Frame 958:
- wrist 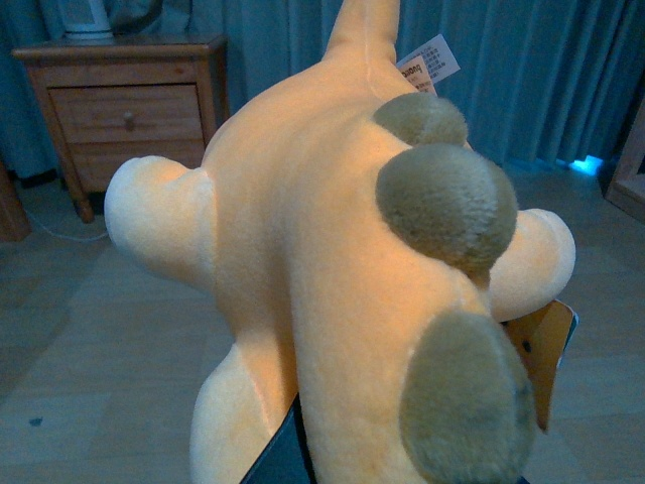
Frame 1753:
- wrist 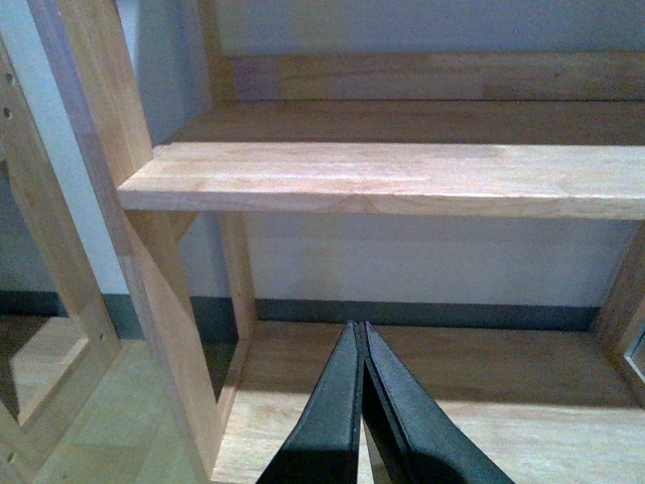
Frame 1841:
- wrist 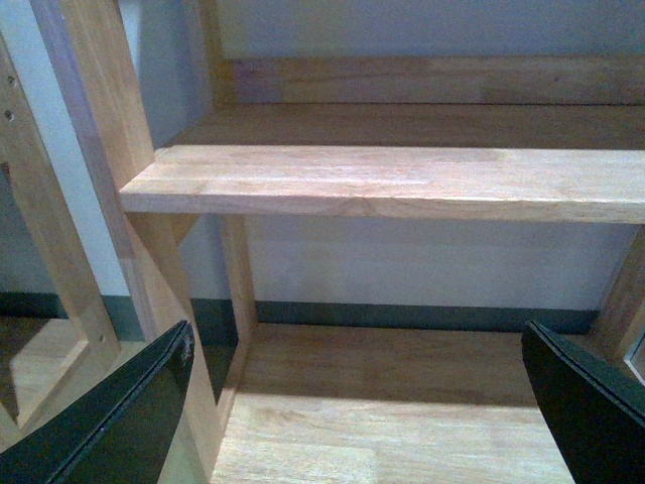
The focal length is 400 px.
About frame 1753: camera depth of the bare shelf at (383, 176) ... 30 centimetres
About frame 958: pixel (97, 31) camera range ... 115 centimetres
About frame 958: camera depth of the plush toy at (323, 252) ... 7 centimetres
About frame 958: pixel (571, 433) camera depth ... 64 centimetres
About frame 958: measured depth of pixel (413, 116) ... 7 centimetres
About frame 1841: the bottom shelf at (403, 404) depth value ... 62 centimetres
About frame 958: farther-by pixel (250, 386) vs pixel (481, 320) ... 6 centimetres
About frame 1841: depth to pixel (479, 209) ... 28 centimetres
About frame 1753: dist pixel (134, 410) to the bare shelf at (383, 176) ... 61 centimetres
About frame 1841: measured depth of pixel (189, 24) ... 47 centimetres
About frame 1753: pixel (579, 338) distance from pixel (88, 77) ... 79 centimetres
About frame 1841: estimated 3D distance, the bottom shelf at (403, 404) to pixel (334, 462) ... 14 centimetres
